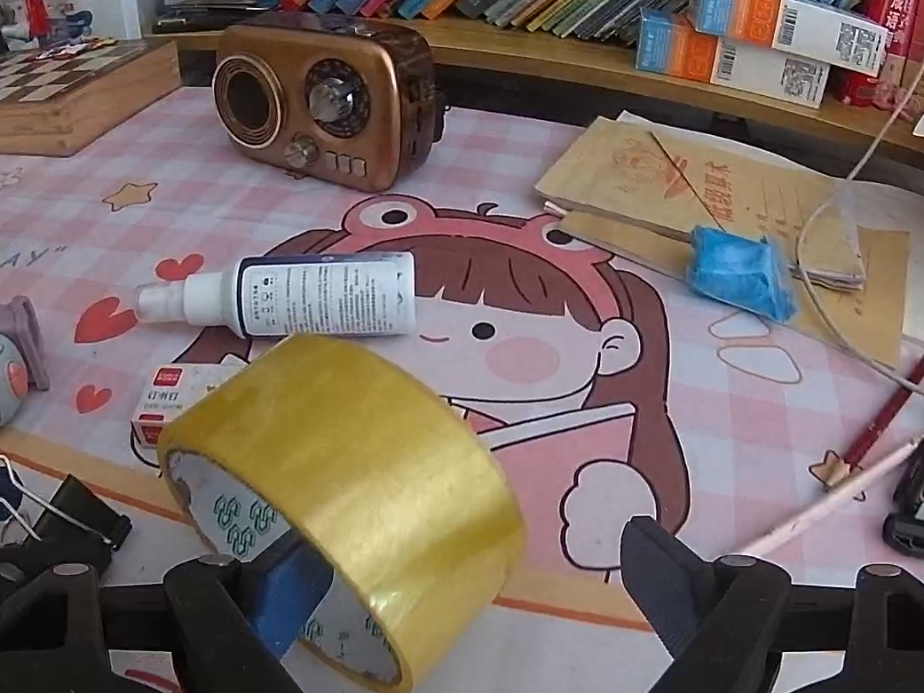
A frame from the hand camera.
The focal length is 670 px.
If the white bottle is the reference, is the yellow tape roll farther from the camera or closer?
closer
Right or left: which way would the yellow tape roll need to move to be horizontally centred in the frame?
right
The white bottle narrower than 20mm? Answer yes or no.
no
